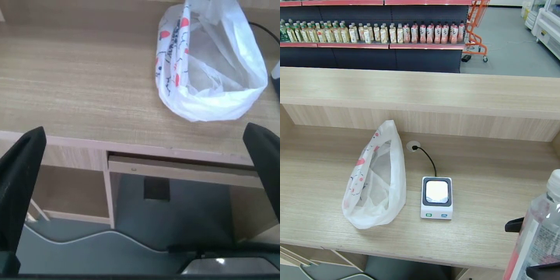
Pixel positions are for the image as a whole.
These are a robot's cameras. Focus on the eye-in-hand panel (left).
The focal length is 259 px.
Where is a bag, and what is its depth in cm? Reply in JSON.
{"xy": [205, 63], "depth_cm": 54.5}
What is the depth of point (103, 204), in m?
0.987
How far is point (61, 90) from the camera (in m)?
0.508
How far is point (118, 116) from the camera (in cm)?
47.5
